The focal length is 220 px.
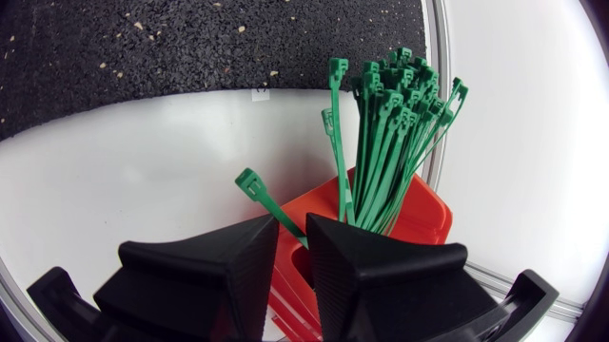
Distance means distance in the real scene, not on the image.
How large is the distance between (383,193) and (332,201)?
3.3 cm

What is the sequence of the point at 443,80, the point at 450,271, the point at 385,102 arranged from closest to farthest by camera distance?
the point at 450,271 → the point at 385,102 → the point at 443,80

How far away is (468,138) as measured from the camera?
364 millimetres

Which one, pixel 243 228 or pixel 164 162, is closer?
pixel 243 228

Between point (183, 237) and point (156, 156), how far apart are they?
0.206 feet

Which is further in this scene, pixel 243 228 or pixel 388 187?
pixel 388 187

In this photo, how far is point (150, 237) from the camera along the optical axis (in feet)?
0.39

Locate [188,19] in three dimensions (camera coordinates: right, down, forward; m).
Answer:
(-0.061, -0.081, 0.094)

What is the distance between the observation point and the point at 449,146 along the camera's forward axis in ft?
1.33

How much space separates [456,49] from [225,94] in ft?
1.63

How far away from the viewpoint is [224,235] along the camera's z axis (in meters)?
0.06

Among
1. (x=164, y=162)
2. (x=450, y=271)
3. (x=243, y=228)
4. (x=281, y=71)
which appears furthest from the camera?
(x=281, y=71)

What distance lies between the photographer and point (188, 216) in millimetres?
136

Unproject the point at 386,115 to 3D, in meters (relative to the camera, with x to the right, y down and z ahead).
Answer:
(0.047, -0.023, 0.103)

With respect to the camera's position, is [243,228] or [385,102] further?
[385,102]

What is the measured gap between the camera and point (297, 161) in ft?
0.61

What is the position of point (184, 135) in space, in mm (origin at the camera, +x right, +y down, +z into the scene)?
(-70, -16, 123)

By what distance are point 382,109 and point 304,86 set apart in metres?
0.07

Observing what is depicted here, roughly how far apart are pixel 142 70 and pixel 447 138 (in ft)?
1.76

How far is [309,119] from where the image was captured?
18.2cm

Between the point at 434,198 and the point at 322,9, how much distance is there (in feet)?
0.61

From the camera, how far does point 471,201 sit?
373 mm

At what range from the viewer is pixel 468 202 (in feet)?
1.24
